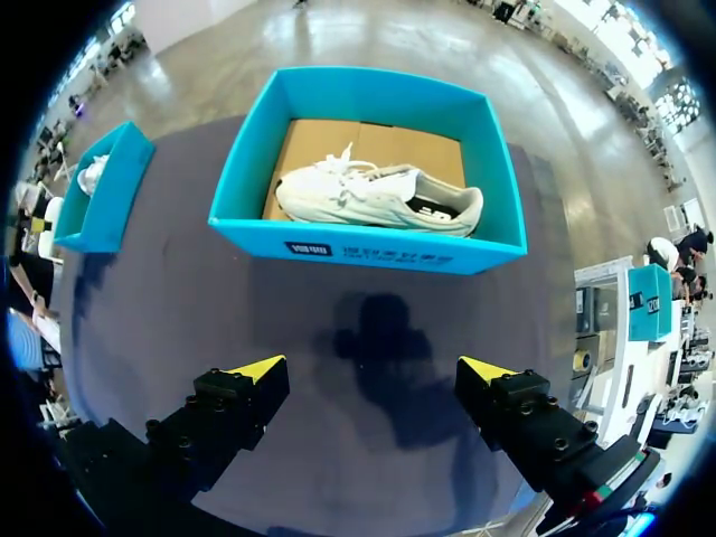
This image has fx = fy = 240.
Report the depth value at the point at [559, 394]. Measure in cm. ~36.1 cm
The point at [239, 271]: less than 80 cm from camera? yes
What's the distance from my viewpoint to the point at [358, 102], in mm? ~345 mm
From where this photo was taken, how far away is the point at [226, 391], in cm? ~6.6 cm
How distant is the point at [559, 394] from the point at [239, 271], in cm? ~70.1 cm
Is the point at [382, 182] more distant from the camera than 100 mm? yes
